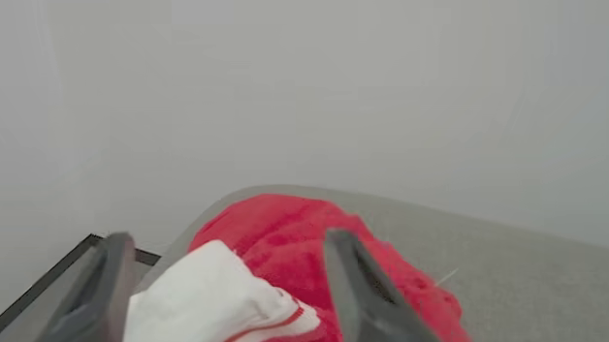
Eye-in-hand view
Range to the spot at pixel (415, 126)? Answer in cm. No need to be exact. Roughly 54 cm.
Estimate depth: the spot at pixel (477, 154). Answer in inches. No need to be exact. It's about 21 in away.
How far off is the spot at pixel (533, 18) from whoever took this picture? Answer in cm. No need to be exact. 46 cm, roughly.
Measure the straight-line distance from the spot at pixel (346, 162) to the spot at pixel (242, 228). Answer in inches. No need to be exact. Roughly 13 in.
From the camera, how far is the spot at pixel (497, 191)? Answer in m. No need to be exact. It's roughly 0.56 m from the lens.
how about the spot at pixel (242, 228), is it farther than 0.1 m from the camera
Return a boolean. true
